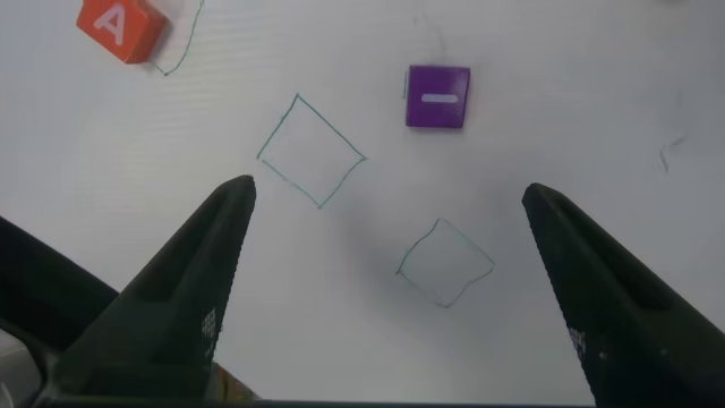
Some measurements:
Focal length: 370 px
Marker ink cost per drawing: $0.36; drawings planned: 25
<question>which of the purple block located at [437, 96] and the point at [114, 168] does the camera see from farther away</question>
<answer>the point at [114, 168]</answer>
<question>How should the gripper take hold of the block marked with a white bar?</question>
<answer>Gently, by two opposite sides</answer>
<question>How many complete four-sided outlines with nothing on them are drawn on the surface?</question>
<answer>There are two complete outlines with nothing on them.</answer>
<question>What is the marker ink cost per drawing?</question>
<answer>$0.36</answer>
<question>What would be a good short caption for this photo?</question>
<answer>An open black gripper hovers over a white surface with a purple block and an orange-red block on it.</answer>
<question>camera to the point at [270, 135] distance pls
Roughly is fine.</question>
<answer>about 8 in</answer>
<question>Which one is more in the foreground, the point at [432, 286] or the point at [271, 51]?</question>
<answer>the point at [271, 51]</answer>
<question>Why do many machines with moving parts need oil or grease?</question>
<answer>Oil or grease reduces friction, so the parts wear more slowly and run cooler.</answer>
